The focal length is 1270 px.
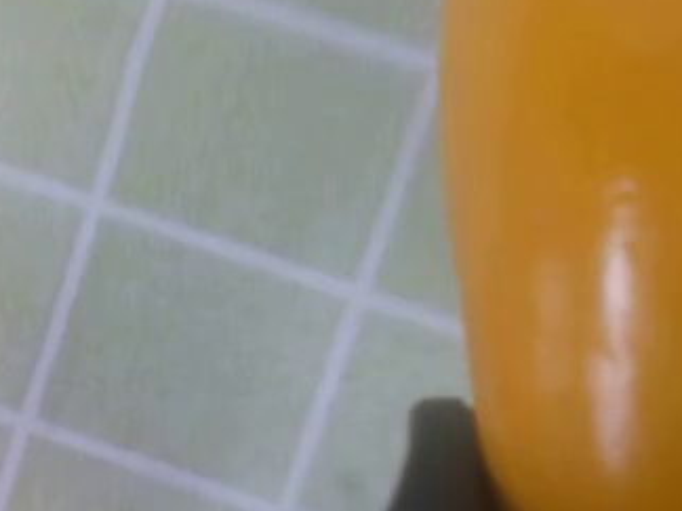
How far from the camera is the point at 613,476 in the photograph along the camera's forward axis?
9.5 centimetres

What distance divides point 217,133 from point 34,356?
57 millimetres

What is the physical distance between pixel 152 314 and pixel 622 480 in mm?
167

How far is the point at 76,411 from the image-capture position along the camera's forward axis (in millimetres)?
252

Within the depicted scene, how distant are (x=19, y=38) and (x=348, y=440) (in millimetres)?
103

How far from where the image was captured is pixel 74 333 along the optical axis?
0.831 ft

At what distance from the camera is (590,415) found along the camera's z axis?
9.6cm

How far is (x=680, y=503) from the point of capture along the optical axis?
9.2 centimetres

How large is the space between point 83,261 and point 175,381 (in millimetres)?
30

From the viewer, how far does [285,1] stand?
0.251m

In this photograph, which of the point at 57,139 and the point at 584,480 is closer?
the point at 584,480

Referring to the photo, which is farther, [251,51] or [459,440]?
[251,51]

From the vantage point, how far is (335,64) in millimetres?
250

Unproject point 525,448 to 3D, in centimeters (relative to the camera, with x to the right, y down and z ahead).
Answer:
(1.5, 1.5, 10.1)

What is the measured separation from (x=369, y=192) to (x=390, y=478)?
0.055 meters

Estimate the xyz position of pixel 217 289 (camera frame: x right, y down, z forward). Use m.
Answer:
(-0.024, 0.007, 0.250)

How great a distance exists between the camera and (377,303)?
24.7 centimetres

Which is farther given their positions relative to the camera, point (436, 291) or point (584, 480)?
point (436, 291)

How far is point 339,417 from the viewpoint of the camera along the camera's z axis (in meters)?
0.247

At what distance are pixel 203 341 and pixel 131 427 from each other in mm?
22

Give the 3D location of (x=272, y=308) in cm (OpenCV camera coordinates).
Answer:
(-1.3, 1.0, 24.9)
